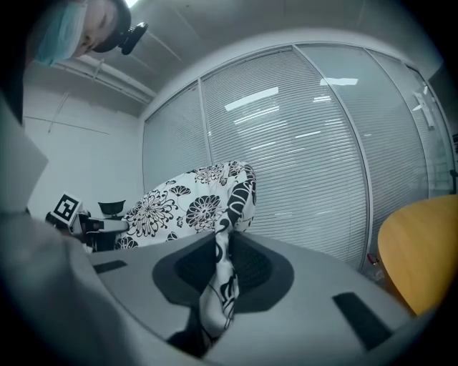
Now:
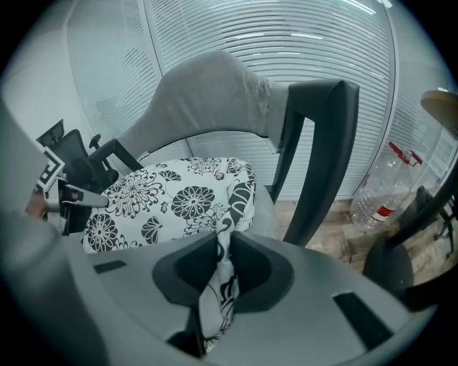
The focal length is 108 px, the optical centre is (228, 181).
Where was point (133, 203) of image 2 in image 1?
[151, 222]
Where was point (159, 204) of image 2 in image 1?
[175, 219]
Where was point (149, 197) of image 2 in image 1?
[164, 214]
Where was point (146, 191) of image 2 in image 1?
[161, 210]
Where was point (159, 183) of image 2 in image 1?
[172, 199]
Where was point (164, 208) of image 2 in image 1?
[180, 222]
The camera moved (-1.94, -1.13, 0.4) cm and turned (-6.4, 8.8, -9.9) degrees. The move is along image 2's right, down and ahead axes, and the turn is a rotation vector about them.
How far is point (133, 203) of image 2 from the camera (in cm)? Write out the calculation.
In image 1: (151, 222)
Lens distortion: too large to triangulate
Depth ≈ 18.7 cm
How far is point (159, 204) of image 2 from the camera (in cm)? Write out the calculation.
In image 1: (175, 219)
Lens distortion: too large to triangulate
Depth ≈ 19.5 cm
